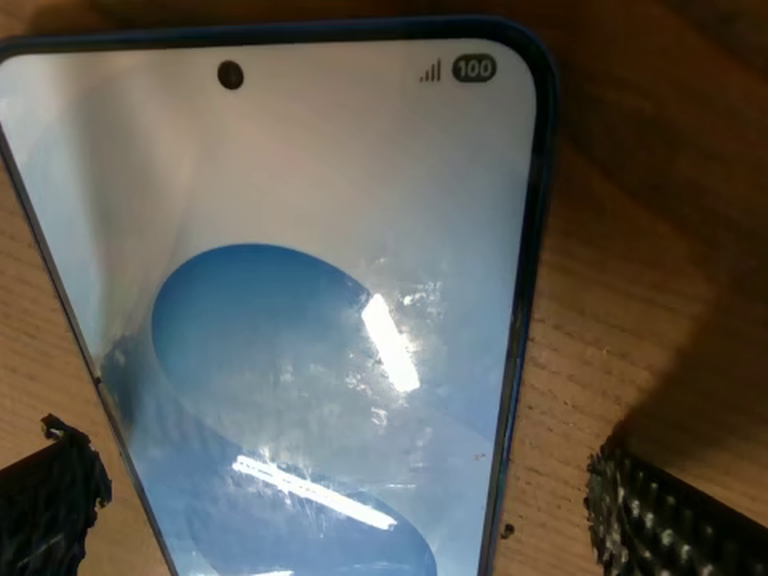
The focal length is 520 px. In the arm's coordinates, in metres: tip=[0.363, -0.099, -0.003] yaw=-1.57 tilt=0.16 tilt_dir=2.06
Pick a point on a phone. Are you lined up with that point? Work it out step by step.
Phone: pixel (279, 176)
Spot straight below the gripper: (344, 470)
Gap right in the picture ≈ -0.009 m
Gap up in the picture ≈ 0.056 m
Picture right, in the arm's axes = (cos(yaw), sin(yaw)) = (cos(-1.57), sin(-1.57)) = (0.001, -1.000)
Picture up, in the arm's axes = (-sin(yaw), cos(yaw)) = (1.000, 0.001)
Move = gap right · picture right + gap up · picture up = -0.009 · (0.001, -1.000) + 0.056 · (1.000, 0.001) = (0.056, 0.009) m
New position = tip + move = (0.363, -0.099) + (0.056, 0.009) = (0.419, -0.090) m
Distance to move = √(0.056² + 0.009²) = 0.057 m
Lined up (within 0.02 m)? 0.057 ≥ 0.02, so no
